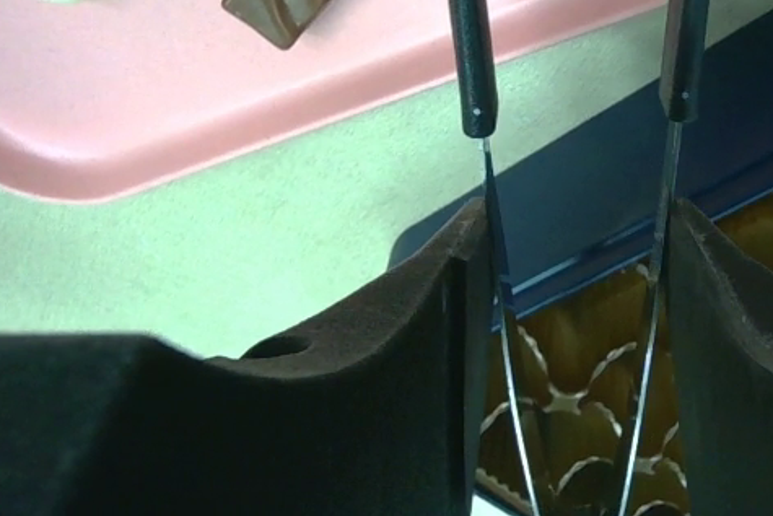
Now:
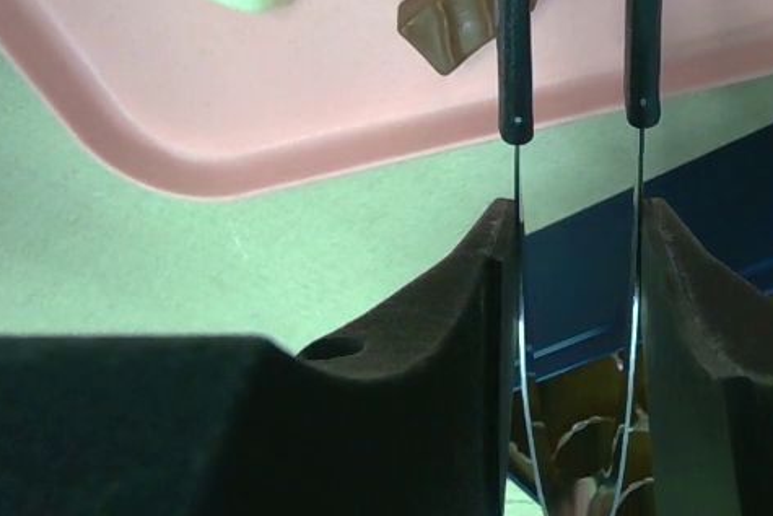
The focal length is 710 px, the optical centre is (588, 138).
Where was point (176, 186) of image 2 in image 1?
[56, 191]
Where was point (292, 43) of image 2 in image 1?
[137, 31]
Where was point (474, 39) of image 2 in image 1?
[303, 8]
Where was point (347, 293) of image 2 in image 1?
[270, 286]
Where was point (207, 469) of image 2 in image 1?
on the gripper
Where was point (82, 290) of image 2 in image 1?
[10, 302]
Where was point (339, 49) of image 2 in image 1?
[186, 33]
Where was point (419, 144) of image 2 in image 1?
[286, 125]
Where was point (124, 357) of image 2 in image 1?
on the gripper
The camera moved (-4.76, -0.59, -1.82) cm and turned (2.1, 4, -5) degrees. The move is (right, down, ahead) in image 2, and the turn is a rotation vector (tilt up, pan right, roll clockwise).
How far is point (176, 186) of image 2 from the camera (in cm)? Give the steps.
Match in image 1: (56, 191)
Lens distortion: too large to triangulate
Depth by eye ~ 21.3 cm
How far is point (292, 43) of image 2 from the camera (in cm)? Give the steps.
Match in image 1: (137, 31)
Lens distortion: small
Without the rotation = (137, 31) rotated by (-2.1, -4, 5) degrees = (78, 10)
Parallax in x = 78 - 292 = -214 px
Pixels from centre = 78 - 588 = -510 px
Depth = (focal length * move right - pixels from centre * move ahead) / parallax = (710 * (-4.76) - (-510) * (-1.82)) / (-214) = (-3379.6 - 928.2) / (-214) = -4307.8 / (-214) = 20.1 cm
